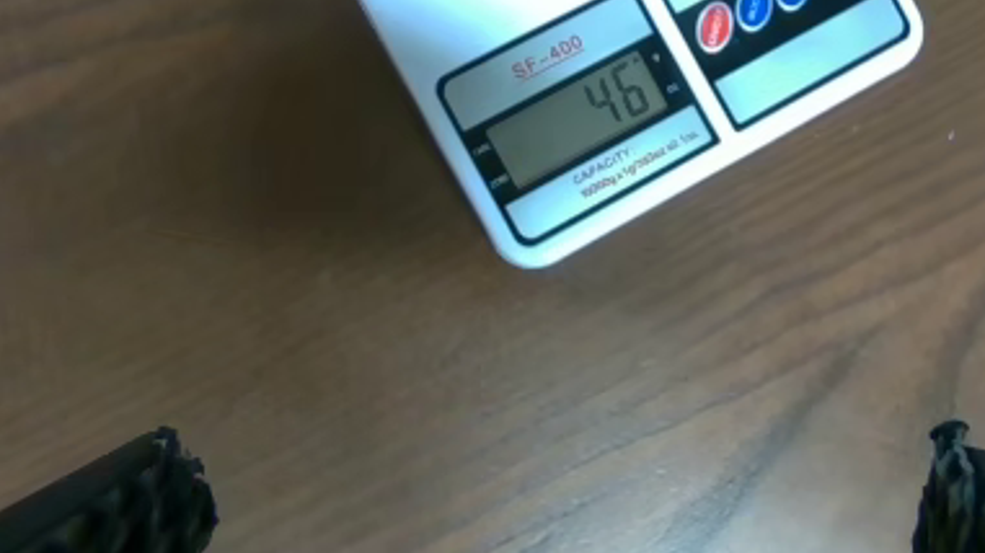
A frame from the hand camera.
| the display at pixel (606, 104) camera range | 25 cm |
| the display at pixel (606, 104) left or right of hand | Right |
